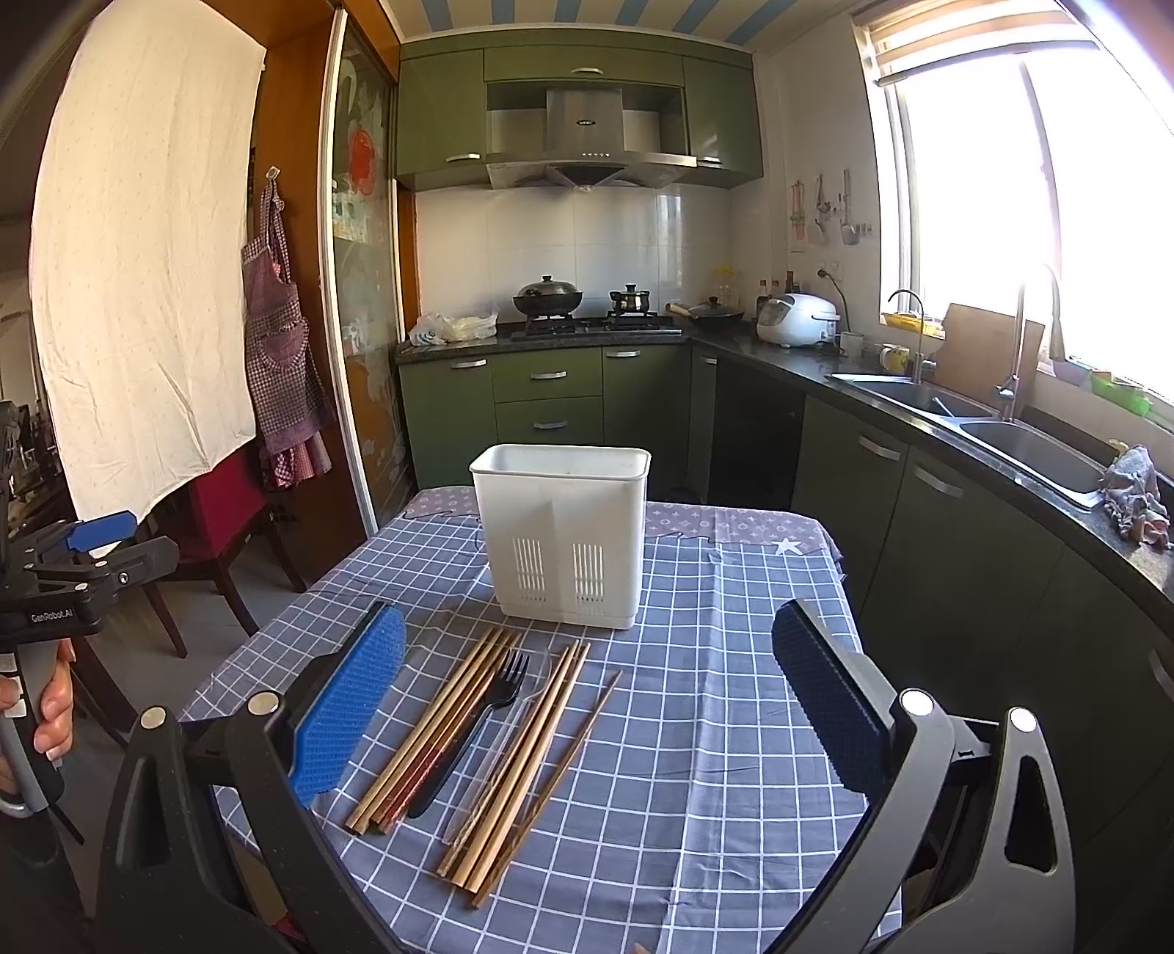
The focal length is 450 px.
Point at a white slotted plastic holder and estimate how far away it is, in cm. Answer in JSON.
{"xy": [560, 511], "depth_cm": 35.5}
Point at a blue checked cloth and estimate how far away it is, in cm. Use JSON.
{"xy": [703, 813], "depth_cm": 22.9}
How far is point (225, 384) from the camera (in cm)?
95.6
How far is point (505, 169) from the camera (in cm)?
160.6
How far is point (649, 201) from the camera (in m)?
2.055
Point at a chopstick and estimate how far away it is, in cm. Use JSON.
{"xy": [588, 723], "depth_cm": 30.5}
